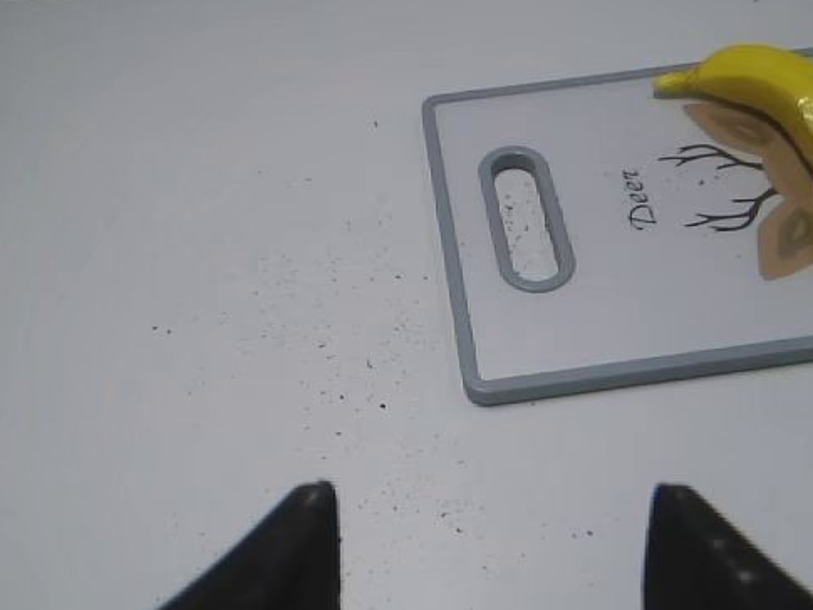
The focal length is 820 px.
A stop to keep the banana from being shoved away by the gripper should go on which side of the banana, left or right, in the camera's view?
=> Right.
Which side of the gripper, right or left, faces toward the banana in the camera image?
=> Right.
